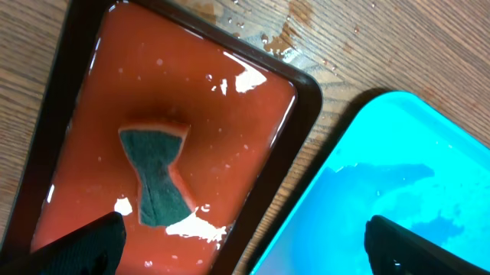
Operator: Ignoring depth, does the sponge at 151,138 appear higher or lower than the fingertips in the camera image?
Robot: higher
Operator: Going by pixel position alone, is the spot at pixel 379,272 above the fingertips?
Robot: no
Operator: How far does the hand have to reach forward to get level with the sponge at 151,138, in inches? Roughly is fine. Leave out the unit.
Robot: 4
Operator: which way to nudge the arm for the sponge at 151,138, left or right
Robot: left
